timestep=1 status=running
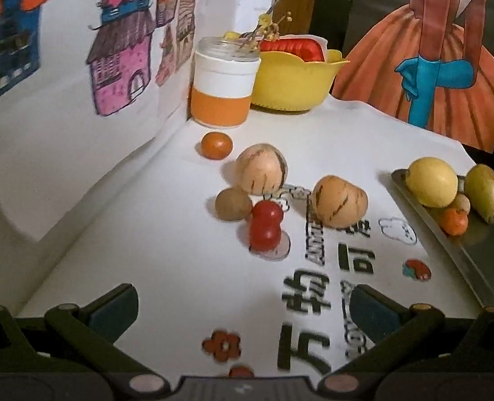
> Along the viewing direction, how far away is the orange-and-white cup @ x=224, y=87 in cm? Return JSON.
{"value_cm": 38.7}
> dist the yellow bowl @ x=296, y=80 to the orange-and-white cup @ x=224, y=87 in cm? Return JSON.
{"value_cm": 11.8}
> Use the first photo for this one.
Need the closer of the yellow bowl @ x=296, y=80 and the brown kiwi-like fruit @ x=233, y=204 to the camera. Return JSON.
{"value": "brown kiwi-like fruit"}
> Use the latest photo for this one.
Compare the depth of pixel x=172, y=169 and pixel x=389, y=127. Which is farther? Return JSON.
{"value": "pixel x=389, y=127"}
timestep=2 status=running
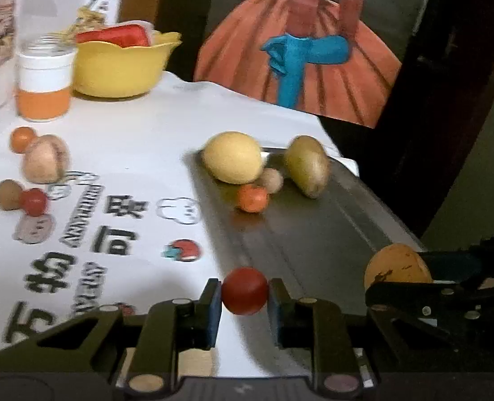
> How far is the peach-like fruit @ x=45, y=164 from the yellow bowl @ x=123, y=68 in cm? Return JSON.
{"value_cm": 22.9}
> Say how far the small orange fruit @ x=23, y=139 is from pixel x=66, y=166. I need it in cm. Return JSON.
{"value_cm": 8.2}
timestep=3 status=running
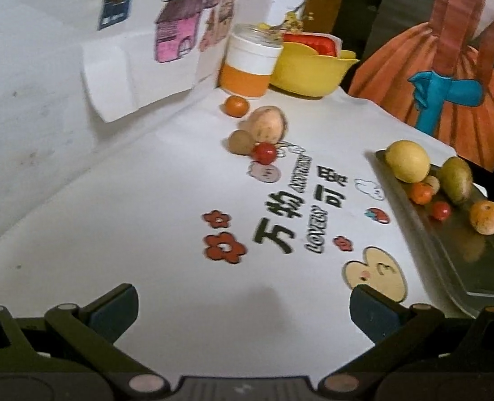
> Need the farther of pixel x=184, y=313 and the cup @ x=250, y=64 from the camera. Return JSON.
{"value": "cup @ x=250, y=64"}
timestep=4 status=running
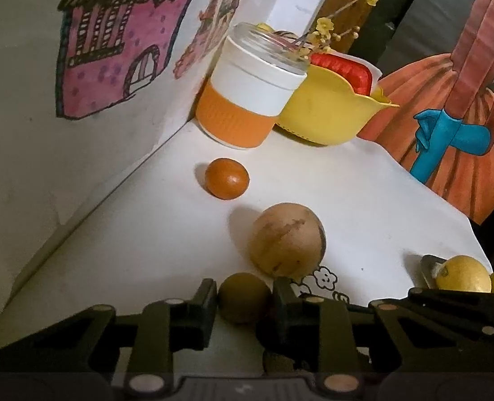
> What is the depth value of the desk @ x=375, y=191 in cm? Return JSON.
{"value_cm": 40.7}
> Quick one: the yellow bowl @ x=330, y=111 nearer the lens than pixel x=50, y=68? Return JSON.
{"value": false}
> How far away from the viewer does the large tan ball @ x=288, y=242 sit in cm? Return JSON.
{"value_cm": 18.9}
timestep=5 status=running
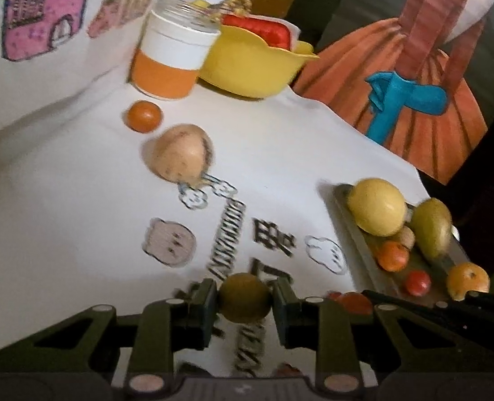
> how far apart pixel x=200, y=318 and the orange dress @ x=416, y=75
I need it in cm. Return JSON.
{"value_cm": 89.3}
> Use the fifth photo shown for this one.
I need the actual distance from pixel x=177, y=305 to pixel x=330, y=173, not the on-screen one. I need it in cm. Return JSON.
{"value_cm": 32.5}
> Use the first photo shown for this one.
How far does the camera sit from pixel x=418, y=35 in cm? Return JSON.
{"value_cm": 72.6}
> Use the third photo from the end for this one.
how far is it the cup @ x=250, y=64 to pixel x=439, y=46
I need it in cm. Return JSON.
{"value_cm": 68.0}
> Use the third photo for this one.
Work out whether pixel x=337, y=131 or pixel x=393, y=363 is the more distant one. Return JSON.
{"value": "pixel x=337, y=131"}
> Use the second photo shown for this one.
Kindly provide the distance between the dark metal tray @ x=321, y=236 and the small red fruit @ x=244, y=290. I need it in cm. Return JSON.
{"value_cm": 18.4}
